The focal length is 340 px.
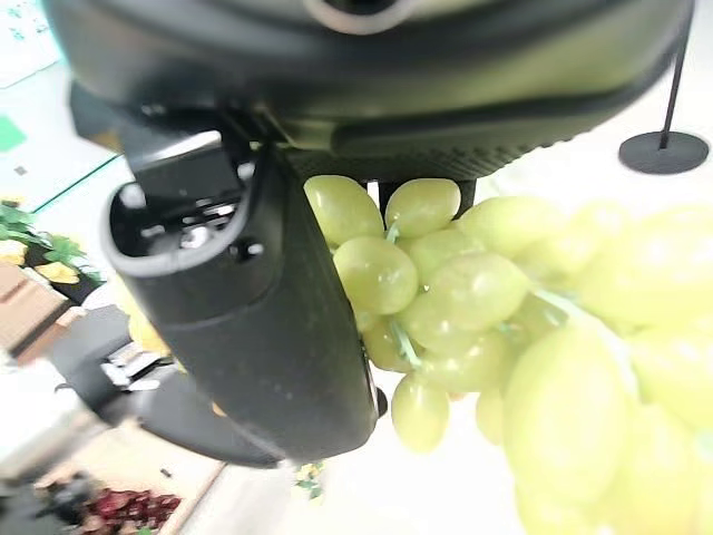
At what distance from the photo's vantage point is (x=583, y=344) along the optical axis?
0.07m

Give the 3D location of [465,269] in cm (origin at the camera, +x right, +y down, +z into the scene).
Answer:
(2.6, -0.2, 8.1)

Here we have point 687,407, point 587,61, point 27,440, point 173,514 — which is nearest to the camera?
point 587,61

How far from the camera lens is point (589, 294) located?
0.256 ft

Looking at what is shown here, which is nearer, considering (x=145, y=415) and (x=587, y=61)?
(x=587, y=61)

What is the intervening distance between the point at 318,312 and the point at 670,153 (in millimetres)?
1548

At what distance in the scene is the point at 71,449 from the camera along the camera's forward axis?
16.8 centimetres

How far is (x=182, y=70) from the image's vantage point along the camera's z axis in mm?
44

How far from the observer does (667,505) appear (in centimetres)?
6.5

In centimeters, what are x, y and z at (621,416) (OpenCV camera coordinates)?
(5.4, 2.8, 6.9)

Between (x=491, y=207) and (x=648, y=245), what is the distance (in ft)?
0.12

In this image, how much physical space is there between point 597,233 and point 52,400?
9.42 inches

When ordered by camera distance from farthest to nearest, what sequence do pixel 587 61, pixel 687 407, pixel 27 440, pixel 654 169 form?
pixel 654 169 > pixel 27 440 > pixel 687 407 > pixel 587 61

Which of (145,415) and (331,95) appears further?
(145,415)

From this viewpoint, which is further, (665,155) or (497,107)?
(665,155)

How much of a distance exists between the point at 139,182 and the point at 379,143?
41 mm

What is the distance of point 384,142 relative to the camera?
61mm

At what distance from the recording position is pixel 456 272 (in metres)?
0.08

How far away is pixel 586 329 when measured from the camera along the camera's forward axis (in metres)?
0.08

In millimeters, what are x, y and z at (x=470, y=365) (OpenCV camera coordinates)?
(30, 23, 89)

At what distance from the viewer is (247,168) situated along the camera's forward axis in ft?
0.19

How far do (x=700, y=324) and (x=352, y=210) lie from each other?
84mm

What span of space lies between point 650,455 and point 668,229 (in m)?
0.05
